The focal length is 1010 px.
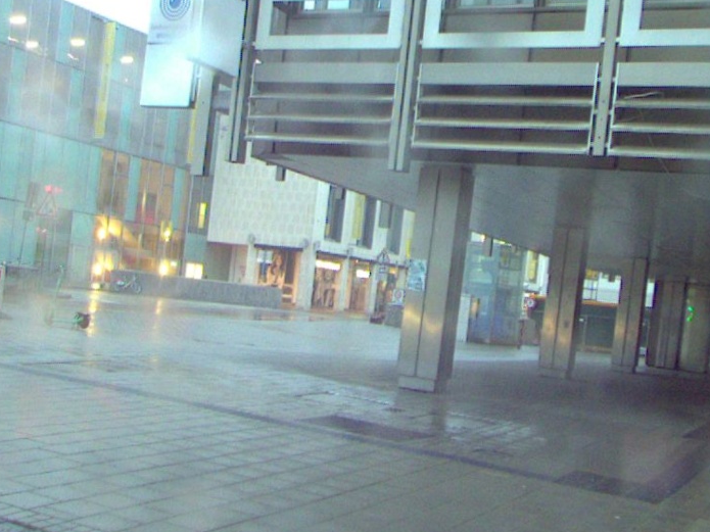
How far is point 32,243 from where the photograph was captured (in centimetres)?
2481

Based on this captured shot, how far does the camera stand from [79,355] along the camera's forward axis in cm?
1379

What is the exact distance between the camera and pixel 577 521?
7.06m

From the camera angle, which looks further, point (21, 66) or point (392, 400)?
point (21, 66)

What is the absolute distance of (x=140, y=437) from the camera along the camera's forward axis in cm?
814

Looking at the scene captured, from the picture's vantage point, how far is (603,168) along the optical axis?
42.4ft

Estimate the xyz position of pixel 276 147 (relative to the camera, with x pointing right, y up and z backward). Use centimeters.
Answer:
(-118, 168, -1500)

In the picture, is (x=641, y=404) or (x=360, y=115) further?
(x=641, y=404)

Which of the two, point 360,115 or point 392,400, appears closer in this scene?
point 392,400

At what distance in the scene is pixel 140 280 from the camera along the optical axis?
197ft

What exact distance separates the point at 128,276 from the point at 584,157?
50.6 m

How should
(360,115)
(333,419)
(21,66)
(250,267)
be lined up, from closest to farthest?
(333,419) → (360,115) → (21,66) → (250,267)

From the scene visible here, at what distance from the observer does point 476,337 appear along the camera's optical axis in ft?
143

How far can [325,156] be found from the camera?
48.2ft

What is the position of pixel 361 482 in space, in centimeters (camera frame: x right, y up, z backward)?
(4, -153, -735)

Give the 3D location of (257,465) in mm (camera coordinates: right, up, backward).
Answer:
(-734, -1446, -7529)

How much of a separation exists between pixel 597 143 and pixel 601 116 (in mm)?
301

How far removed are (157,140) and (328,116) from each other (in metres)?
62.5

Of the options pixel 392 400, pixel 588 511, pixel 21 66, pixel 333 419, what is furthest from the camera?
pixel 21 66

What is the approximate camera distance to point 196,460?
7498mm

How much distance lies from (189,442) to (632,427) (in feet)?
22.1

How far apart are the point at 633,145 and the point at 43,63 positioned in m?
57.1

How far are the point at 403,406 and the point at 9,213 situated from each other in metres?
15.6
